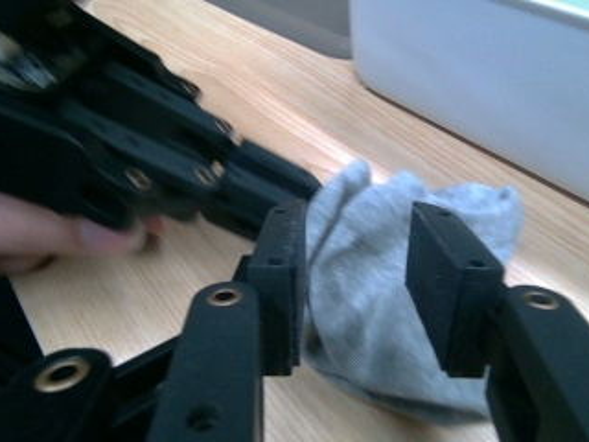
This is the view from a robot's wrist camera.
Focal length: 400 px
[INFO] the sock at x=369, y=277 depth (from camera): 119 mm
[INFO] the surface at x=207, y=234 z-depth: 188 mm
[INFO] camera-to-surface at x=446, y=175 distance: 191 mm
